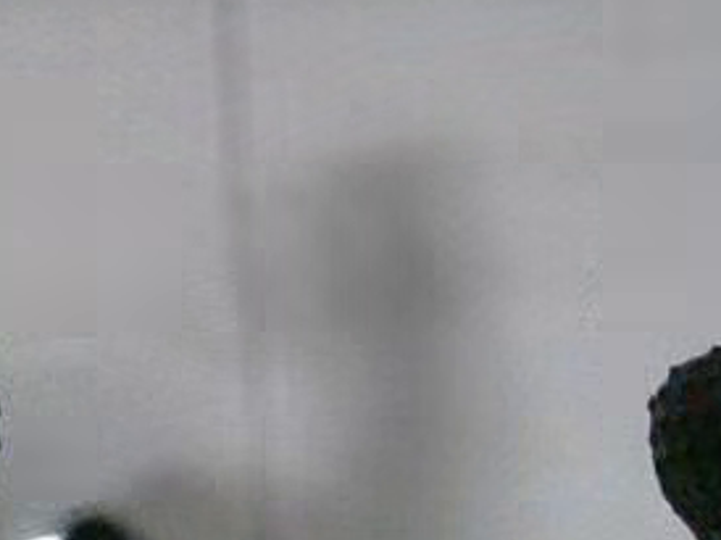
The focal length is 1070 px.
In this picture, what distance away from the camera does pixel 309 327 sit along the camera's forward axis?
641 mm

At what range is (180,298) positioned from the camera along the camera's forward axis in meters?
0.64

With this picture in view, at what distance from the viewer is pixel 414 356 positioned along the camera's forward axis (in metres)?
0.65

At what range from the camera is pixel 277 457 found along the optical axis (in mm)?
627

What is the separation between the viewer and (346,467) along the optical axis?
24.85 inches

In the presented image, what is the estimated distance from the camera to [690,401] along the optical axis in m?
0.10

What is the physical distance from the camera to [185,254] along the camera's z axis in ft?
2.10

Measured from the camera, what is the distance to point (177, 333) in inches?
24.83
